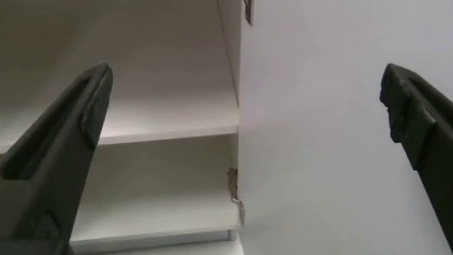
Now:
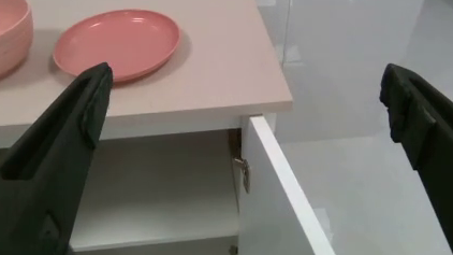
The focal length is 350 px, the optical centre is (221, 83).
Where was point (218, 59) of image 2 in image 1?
out of view
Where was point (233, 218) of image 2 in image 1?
[232, 111]
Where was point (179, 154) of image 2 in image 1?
[168, 54]
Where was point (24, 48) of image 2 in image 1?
out of view
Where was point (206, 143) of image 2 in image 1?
[200, 44]
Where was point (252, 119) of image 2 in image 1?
out of view
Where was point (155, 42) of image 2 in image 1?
out of view
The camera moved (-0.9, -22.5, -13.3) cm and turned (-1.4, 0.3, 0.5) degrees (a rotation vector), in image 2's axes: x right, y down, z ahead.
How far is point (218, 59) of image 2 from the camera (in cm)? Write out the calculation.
In image 1: out of view, so can't triangulate
Estimated depth ≈ 45.5 cm
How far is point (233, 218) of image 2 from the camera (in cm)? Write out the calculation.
In image 1: (232, 111)
Lens distortion: small
With the camera's turn undone = (232, 111) rotated by (1.4, -0.3, -0.5) degrees = (230, 102)
Parallax in y = 102 - 218 = -116 px
Pixels from centre = 102 - 83 = 19 px
Depth = (focal length * move down - pixels from centre * move ahead) / parallax = (350 * (-22.5) - 19 * (-13.3)) / (-116) = (-7875 - (-252.7)) / (-116) = -7622.3 / (-116) = 65.7 cm
